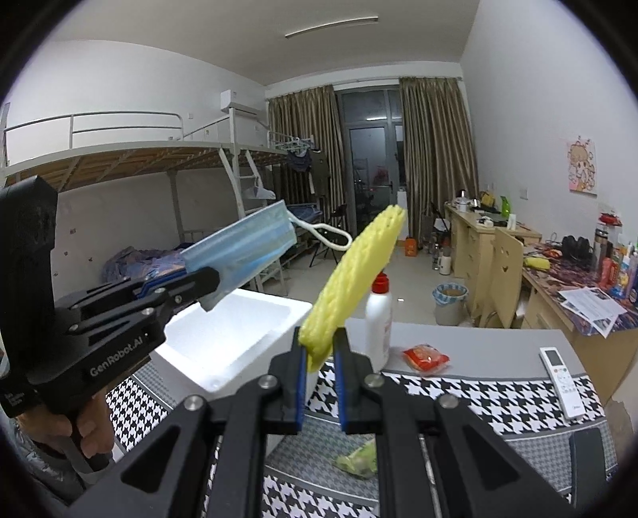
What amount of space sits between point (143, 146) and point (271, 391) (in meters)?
1.651

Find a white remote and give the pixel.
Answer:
[562,377]

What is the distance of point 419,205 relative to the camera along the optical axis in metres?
3.365

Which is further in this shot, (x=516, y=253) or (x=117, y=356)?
(x=516, y=253)

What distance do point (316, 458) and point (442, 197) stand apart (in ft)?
12.277

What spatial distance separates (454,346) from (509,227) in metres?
1.567

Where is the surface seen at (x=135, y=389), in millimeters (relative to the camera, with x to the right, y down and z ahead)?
(-370, 238, 346)

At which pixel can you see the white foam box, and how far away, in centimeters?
(235, 331), 38.1 centimeters

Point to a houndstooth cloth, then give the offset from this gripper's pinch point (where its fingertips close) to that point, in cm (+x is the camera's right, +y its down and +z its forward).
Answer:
(477, 394), offset (25.7, 16.4, 16.9)

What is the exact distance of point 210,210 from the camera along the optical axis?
2.868 m

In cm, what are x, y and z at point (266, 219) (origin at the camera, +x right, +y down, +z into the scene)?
(-3.7, -3.6, 16.7)

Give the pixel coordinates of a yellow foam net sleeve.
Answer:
(355, 275)

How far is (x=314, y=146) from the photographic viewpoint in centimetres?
358.8

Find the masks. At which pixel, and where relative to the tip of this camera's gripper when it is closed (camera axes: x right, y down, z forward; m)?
(243, 249), offset (-0.055, -0.052, 0.038)

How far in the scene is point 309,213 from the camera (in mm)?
3585

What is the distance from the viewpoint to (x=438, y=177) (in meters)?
3.126

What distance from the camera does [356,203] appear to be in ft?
12.918

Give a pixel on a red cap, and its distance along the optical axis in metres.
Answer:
[380, 285], 0.356 metres

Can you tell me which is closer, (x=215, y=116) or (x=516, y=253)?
(x=516, y=253)

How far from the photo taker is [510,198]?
5.956 feet

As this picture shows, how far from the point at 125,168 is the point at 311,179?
2.541 m

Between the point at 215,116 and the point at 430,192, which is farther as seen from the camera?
the point at 430,192

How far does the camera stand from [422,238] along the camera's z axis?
3.277 metres
